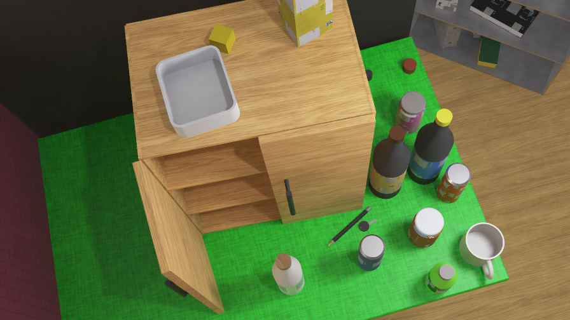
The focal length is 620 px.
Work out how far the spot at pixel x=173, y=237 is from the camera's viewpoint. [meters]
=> 1.05
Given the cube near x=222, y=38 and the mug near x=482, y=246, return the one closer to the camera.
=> cube
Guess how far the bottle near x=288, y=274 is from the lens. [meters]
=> 1.23
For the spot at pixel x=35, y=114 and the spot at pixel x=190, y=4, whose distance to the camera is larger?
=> spot at pixel x=35, y=114
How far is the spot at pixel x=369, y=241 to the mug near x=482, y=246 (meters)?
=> 0.29
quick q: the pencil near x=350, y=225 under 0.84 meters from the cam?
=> No
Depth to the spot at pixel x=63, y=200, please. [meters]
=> 1.50
